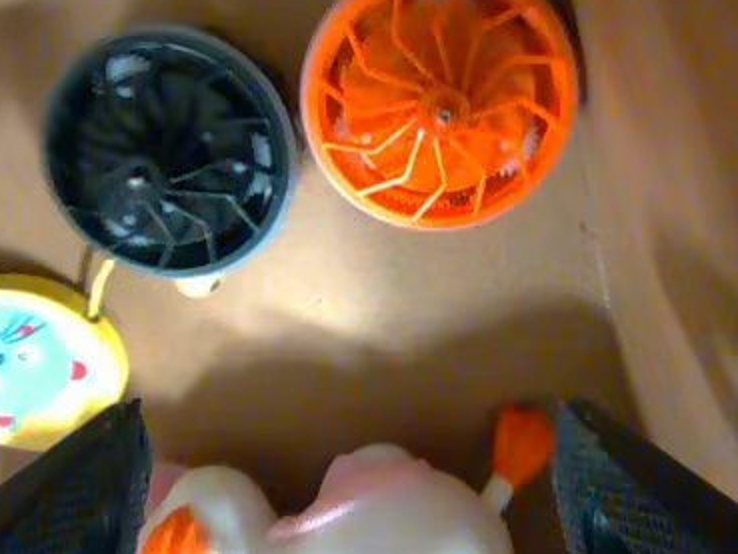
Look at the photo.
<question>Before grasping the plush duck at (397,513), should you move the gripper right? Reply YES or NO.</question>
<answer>YES</answer>
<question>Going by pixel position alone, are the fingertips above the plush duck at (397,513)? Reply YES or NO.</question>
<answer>YES</answer>
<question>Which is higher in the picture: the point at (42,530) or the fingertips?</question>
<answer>The fingertips</answer>
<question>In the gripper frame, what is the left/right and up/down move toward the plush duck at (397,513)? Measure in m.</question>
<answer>Right by 0.010 m and down by 0.061 m</answer>
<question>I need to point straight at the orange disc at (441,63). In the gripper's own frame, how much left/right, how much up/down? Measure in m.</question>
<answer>Right by 0.017 m and up by 0.041 m</answer>
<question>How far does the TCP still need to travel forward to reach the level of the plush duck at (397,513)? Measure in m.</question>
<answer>Roughly 0.035 m</answer>
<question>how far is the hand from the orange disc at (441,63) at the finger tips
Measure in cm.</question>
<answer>Roughly 7.2 cm</answer>
